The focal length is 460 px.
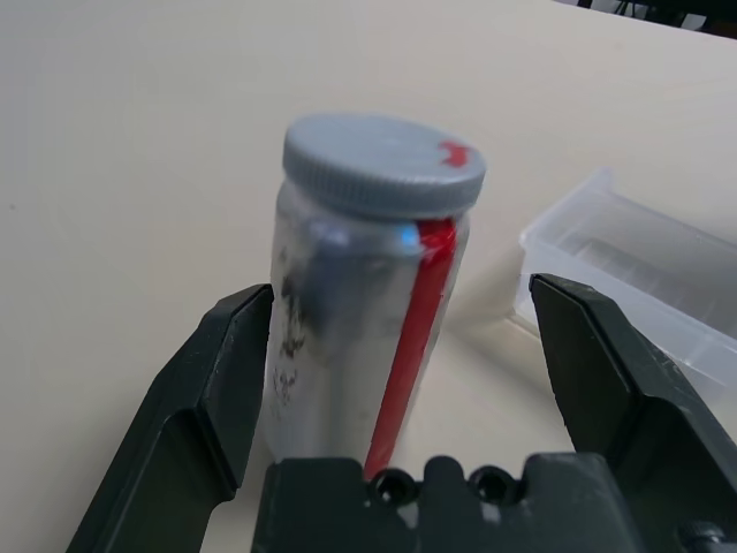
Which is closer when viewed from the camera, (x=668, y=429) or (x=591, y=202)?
(x=668, y=429)

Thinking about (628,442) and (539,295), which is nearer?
(628,442)

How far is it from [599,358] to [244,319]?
0.075m

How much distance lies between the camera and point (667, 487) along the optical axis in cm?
7.4

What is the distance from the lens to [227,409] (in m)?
0.088

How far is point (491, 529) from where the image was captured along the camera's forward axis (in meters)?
0.056

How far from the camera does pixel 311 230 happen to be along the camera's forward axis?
3.95 inches

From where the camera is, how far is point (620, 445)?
82mm

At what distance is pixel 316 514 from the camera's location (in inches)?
2.32

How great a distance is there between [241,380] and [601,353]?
0.243ft

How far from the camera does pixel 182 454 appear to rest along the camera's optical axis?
7.9 centimetres

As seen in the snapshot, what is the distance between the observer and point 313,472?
0.064 metres

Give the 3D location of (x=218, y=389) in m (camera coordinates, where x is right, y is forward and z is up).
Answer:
(-0.029, 0.085, -0.021)

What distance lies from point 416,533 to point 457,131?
0.355 metres

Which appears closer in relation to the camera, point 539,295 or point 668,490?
point 668,490

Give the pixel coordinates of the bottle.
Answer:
(374, 298)

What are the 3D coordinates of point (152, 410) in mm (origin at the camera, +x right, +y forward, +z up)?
(-37, 77, -23)

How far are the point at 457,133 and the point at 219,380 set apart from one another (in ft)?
1.082
